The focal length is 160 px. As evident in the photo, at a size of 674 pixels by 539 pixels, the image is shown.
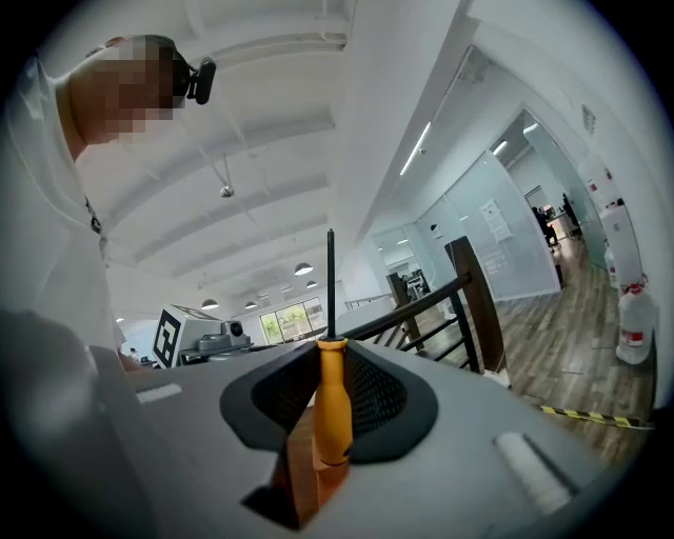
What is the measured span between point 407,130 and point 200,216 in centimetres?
416.2

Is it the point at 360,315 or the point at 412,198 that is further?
the point at 412,198

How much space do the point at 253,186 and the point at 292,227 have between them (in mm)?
1930

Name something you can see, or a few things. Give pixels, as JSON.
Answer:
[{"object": "screwdriver", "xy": [333, 405]}]

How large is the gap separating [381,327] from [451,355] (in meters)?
1.886

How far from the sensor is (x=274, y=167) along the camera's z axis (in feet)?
9.000

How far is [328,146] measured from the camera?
2675mm

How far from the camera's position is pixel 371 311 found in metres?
2.548

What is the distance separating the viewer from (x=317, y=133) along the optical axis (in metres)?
2.168

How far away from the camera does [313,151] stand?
267.2 centimetres

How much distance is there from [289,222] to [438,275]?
14.830 feet

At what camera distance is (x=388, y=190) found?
73.26 inches

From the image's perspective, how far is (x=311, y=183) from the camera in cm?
351.3

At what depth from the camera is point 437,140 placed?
245.1cm

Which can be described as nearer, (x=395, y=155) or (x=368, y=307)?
(x=395, y=155)

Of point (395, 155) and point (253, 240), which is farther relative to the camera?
point (253, 240)

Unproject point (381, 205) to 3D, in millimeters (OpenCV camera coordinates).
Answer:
(736, -847, 2231)

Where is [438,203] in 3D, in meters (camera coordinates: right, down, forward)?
(2.528, -1.403, 3.240)
